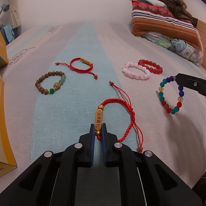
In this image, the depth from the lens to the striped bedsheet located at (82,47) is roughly 30 cm.
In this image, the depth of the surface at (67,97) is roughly 15 cm.
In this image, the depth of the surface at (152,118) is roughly 14 cm.
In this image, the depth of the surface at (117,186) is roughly 8 cm.
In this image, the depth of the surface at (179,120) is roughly 14 cm.
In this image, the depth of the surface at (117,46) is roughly 35 cm.
